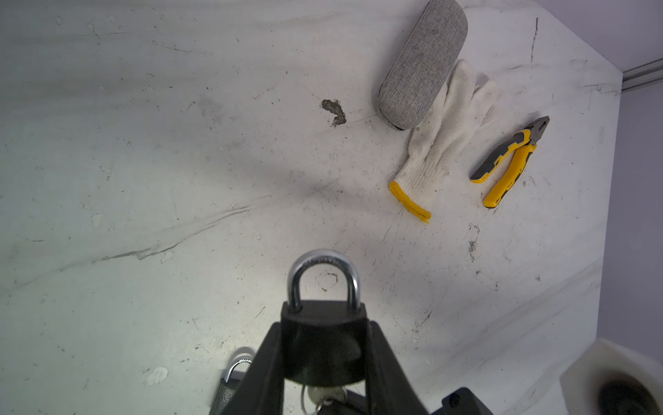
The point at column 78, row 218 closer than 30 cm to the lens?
yes

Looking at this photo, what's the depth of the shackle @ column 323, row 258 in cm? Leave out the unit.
8.3

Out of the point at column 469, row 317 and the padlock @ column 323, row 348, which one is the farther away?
point at column 469, row 317

